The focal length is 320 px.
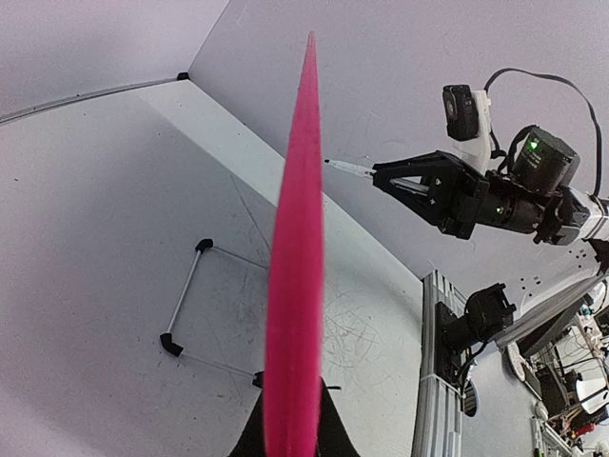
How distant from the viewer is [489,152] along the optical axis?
0.276 meters

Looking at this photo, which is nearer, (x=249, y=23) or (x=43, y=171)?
(x=43, y=171)

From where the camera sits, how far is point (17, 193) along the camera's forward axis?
0.261 meters

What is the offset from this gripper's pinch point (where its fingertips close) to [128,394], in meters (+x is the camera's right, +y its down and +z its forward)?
(-0.144, 0.096, 0.132)

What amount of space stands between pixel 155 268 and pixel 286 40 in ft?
1.699

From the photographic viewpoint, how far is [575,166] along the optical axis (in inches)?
9.96

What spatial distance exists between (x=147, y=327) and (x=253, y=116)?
20.77 inches

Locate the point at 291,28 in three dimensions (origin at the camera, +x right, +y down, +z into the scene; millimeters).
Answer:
(-10, -396, 580)

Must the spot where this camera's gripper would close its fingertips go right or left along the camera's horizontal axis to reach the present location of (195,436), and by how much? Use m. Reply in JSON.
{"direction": "left", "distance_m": 0.090}

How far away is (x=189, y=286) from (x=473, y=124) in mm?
337

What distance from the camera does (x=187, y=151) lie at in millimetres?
492

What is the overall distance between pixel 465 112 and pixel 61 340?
1.372 ft

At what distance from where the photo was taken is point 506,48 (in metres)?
0.461

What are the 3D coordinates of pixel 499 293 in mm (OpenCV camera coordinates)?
(357, 125, 485)

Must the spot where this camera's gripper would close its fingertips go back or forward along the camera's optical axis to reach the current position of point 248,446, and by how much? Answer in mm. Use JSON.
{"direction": "back", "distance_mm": 34}

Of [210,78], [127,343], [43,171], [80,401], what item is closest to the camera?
[80,401]

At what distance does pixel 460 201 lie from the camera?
0.283 metres

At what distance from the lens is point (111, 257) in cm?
30.0

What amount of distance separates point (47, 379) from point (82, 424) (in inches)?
1.81

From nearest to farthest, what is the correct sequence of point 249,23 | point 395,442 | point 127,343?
point 127,343 < point 395,442 < point 249,23

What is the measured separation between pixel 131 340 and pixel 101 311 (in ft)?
0.130

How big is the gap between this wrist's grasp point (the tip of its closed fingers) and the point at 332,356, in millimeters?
329

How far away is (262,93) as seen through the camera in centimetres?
65.8

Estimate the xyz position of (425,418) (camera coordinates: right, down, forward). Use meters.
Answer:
(0.196, 0.296, 0.403)

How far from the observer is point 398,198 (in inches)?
12.50

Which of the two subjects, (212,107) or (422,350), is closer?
(422,350)

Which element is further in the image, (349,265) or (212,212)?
(349,265)
